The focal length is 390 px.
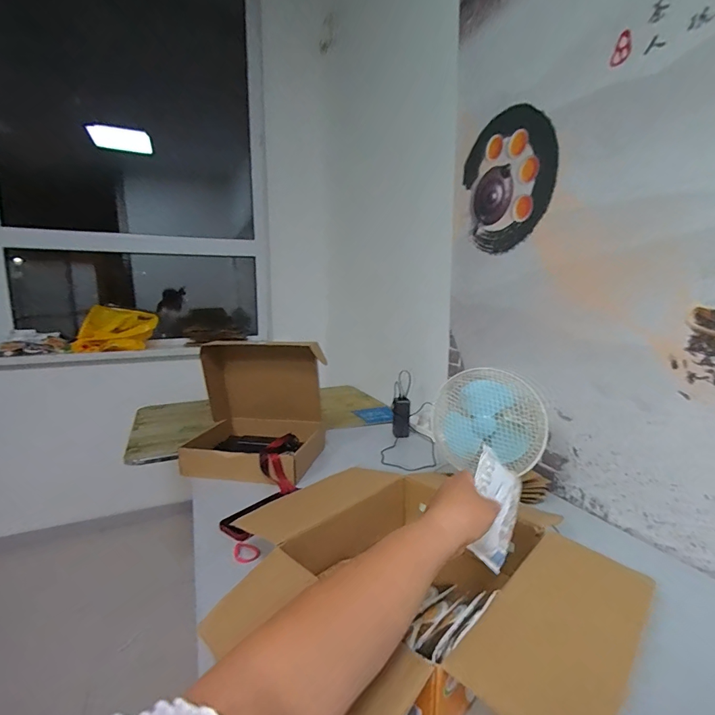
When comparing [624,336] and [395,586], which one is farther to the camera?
[624,336]

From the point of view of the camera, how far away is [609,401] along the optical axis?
819mm

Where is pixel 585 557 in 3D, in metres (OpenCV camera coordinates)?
(0.308, 0.269, 0.532)

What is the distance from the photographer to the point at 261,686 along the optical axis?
268 mm

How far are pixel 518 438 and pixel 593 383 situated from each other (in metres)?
0.249

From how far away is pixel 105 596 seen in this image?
7.026 ft

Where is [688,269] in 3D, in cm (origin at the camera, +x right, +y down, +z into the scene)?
(55.9, -14.8, 66.5)

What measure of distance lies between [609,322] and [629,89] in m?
0.431

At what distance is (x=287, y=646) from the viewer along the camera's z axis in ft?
0.946

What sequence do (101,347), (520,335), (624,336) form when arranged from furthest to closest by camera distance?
(101,347)
(520,335)
(624,336)

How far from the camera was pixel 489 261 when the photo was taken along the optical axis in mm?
1105

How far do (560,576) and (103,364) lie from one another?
7.747ft

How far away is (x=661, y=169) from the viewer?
0.687m

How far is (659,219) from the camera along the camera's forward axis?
0.698 meters

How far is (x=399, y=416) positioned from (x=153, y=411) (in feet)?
3.314

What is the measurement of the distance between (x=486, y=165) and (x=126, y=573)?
2.637 metres

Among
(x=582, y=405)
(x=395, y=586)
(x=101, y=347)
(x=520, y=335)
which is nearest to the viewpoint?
(x=395, y=586)

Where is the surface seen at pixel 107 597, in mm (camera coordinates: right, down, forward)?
(-1355, 1304, 2140)

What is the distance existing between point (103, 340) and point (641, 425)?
7.682 feet

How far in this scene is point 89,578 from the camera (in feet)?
7.038

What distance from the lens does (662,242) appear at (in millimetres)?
699

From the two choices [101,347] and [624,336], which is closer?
[624,336]

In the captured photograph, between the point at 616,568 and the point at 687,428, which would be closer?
the point at 616,568
